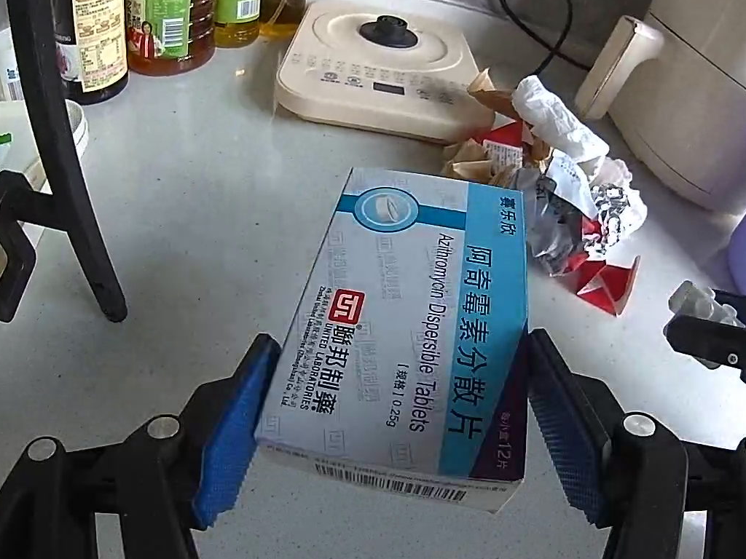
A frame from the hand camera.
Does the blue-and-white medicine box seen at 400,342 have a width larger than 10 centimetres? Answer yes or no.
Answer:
No
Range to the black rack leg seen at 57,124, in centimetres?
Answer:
10.6
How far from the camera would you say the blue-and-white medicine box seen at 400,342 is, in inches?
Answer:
4.4
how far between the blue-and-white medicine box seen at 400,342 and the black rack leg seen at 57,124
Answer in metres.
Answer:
0.121
